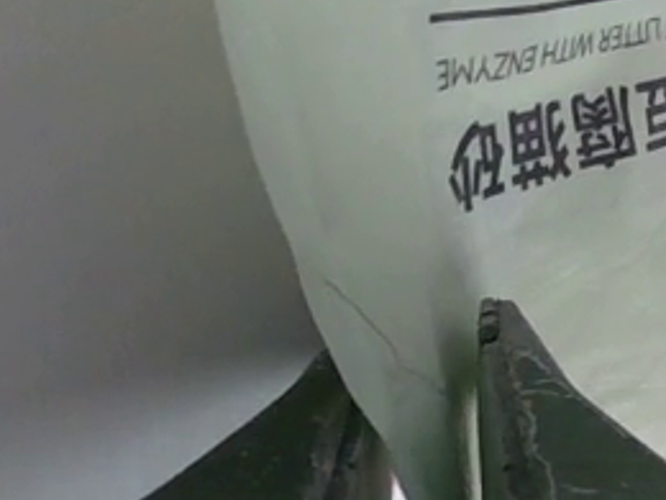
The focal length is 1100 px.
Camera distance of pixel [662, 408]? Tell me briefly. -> The camera is separated from pixel [662, 408] by 18.0 cm.
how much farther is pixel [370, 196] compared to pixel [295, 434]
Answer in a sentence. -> The camera's distance to pixel [370, 196] is greater than its distance to pixel [295, 434] by 3.9 cm.
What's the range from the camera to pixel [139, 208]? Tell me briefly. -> The photo places pixel [139, 208] at a depth of 12.9 cm.
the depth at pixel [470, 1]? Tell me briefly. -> Pixel [470, 1] has a depth from the camera of 14.0 cm.
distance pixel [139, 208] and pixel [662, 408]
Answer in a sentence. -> The real-world distance between pixel [139, 208] and pixel [662, 408] is approximately 9.8 cm.
